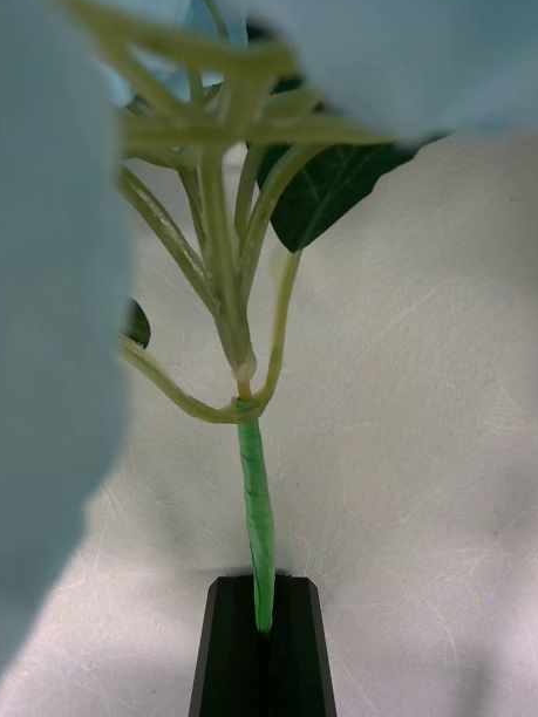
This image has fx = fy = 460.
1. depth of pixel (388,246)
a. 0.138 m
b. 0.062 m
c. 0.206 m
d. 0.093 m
d
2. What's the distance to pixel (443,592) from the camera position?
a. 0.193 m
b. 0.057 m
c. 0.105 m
c
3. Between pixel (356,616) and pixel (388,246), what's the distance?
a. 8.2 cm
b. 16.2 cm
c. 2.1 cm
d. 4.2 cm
a
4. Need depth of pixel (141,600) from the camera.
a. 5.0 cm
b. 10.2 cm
b
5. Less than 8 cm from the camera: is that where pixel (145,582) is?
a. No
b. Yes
a
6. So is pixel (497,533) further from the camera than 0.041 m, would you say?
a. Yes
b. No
a
